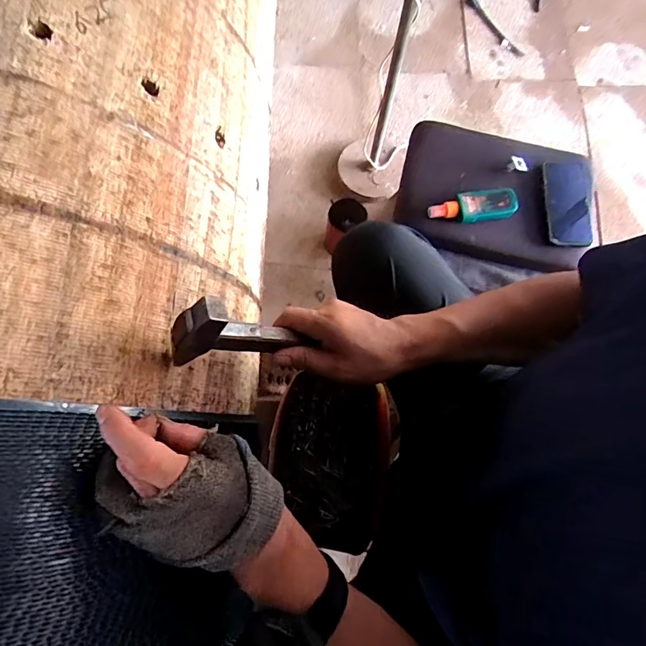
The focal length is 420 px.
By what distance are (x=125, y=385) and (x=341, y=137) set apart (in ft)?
3.165

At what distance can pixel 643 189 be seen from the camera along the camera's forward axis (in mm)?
1117

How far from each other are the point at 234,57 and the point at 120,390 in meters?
0.414

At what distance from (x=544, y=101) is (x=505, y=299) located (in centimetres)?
99.9

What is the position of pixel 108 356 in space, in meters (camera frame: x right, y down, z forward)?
(-0.166, 0.026, 0.330)

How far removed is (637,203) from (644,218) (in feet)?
0.168

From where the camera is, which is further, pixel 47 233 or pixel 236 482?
pixel 47 233

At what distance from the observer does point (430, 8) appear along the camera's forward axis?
4.150ft

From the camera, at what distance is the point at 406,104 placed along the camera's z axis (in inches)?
45.22

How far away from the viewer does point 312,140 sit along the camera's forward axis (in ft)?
3.669

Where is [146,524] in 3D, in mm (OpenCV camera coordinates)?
(-109, 125, 264)

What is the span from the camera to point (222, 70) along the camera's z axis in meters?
0.479

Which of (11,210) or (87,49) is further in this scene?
(87,49)

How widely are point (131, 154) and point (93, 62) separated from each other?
8.1cm

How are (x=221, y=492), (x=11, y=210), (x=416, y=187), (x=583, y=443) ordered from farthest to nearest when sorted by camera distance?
1. (x=416, y=187)
2. (x=583, y=443)
3. (x=11, y=210)
4. (x=221, y=492)

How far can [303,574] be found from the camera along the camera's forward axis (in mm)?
305

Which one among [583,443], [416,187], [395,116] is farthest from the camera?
[395,116]

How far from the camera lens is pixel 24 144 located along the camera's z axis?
1.050 ft

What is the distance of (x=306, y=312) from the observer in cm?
39.1

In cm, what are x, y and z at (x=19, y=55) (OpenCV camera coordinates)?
(-23.7, -20.9, 33.1)

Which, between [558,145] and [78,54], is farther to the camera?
[558,145]

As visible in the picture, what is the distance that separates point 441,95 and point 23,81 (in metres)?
1.076

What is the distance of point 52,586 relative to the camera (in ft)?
0.912
